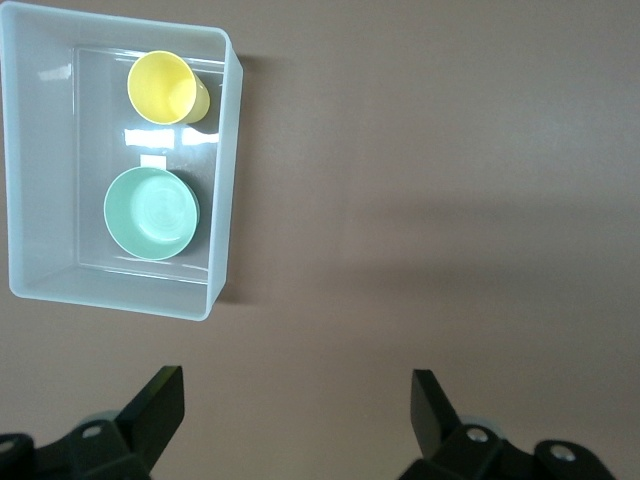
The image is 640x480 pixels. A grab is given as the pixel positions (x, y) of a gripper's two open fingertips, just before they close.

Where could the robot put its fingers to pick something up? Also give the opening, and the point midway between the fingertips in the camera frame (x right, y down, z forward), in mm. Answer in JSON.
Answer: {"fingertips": [[162, 129], [188, 57]], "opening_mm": 90, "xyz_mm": [-178, -181, 463]}

